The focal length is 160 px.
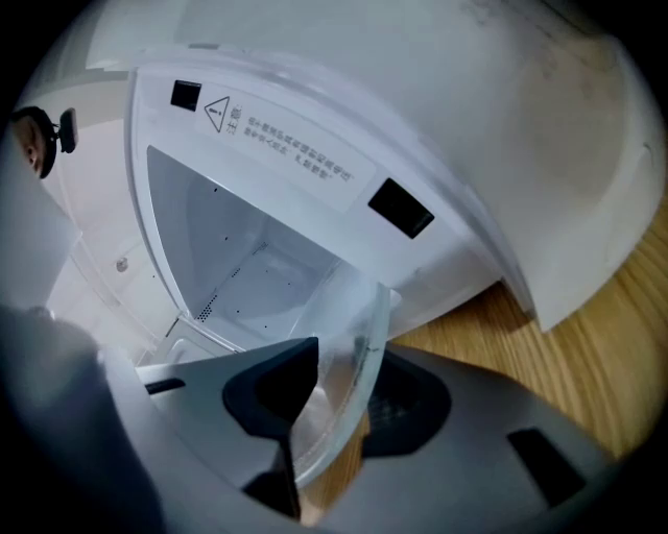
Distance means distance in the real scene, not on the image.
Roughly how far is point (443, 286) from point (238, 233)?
1.063 feet

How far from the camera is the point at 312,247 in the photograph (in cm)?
38.6

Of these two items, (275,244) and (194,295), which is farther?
(275,244)

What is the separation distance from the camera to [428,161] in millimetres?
38

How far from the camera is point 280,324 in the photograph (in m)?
0.301

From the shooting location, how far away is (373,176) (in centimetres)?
4.4

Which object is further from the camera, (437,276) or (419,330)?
(419,330)

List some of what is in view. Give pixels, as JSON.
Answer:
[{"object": "clear glass turntable plate", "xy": [350, 312]}]

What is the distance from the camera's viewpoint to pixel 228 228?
232 millimetres

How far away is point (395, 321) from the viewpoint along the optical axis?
90 millimetres

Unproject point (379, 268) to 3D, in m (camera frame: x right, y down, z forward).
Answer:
(0.017, 0.002, 0.067)

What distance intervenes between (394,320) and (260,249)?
376 mm

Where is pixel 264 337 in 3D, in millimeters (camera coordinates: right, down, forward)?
(-142, 143, 268)

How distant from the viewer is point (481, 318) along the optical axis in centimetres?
7.1

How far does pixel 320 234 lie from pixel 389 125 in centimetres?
4.4

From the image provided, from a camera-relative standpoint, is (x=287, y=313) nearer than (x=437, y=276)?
No

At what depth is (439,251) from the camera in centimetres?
5.6
